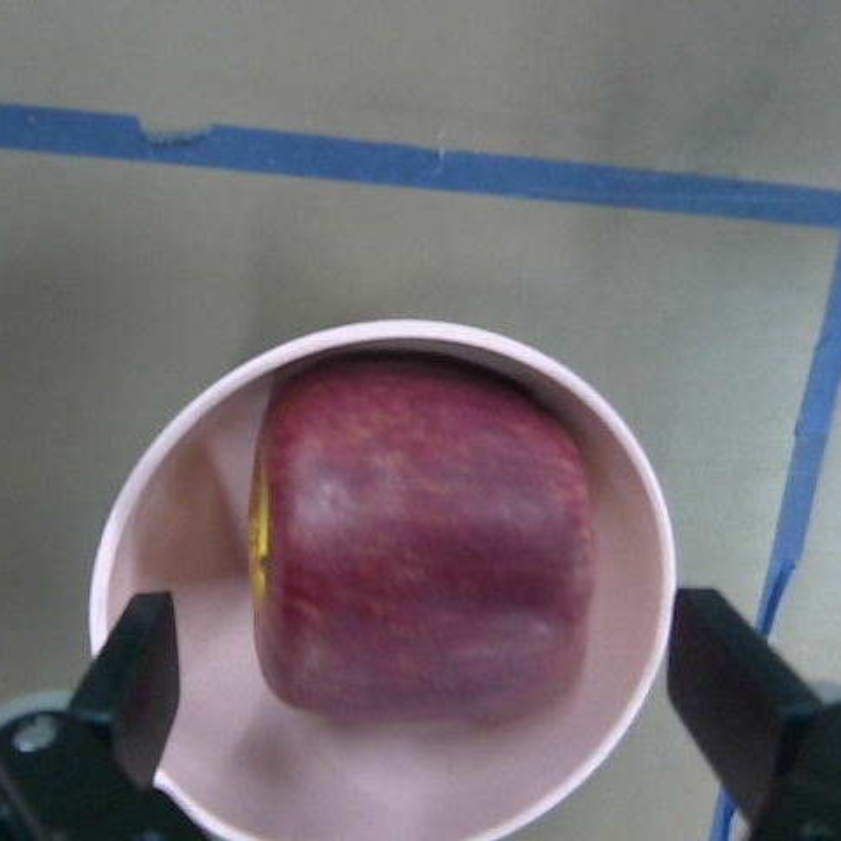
Q1. to get to the apple, which way does the gripper go and how far on each axis
A1. 0.001 meters right, 0.011 meters up, 0.009 meters forward

Q2. Up or down from the gripper's aim in the wrist cam: how far to the bowl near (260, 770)?
Options: 0.057 meters down | 0.057 meters up
A2. 0.057 meters down

Q3. Give me the side offset to the bowl, measured from the fingertips.
Options: 0.037 meters left | 0.037 meters right
A3. 0.037 meters left

Q4. Determine the axial distance between the fingertips and the bowl.
Options: 0.014 meters | 0.033 meters | 0.022 meters | 0.009 meters
A4. 0.033 meters

